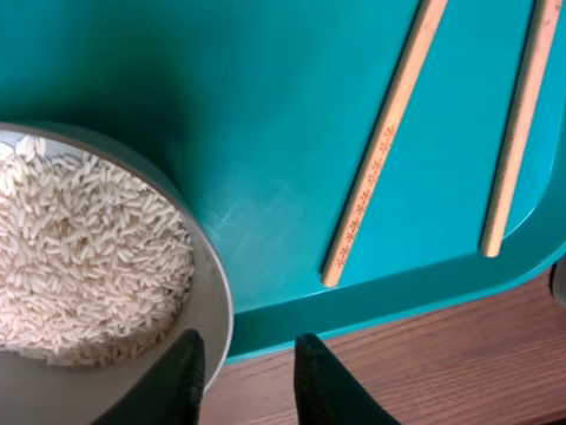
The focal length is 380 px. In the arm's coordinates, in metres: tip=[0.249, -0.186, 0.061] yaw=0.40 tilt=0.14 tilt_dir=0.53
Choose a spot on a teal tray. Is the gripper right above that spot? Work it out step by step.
Teal tray: at (235, 84)
Where the gripper would land: (237, 289)
Error right in the image ~ 0.004 m
Error up in the image ~ 0.056 m
Image right, in the arm's axes = (cos(yaw), sin(yaw)) = (cos(0.40), sin(0.40)) = (0.921, 0.389)
Image up, in the arm's axes = (-sin(yaw), cos(yaw)) = (-0.389, 0.921)
Move = error right * image right + error up * image up = 0.004 * (0.921, 0.389) + 0.056 * (-0.389, 0.921) = (-0.018, 0.053) m
Target = tip + move = (0.249, -0.186) + (-0.018, 0.053) = (0.231, -0.133) m
Length of the move = sqrt((-0.018)**2 + 0.053**2) = 0.056 m
Lined up (within 0.02 m)? 0.056 >= 0.02, so no
